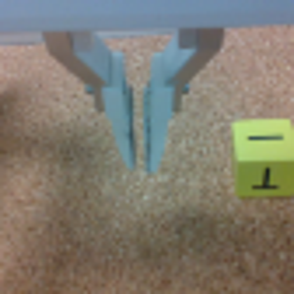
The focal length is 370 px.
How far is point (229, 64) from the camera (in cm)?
31.8
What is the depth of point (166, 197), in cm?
23.2
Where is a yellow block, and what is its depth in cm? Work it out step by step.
Position in the image: (264, 159)
Edge pixels: (262, 120), (262, 194)
Span in the image = 194 - 120 = 74 px
True span ≈ 4.3 cm
Depth = focal length * true span / span in the image = 370 * 4.3 / 74 = 21.5 cm
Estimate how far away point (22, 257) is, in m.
0.214
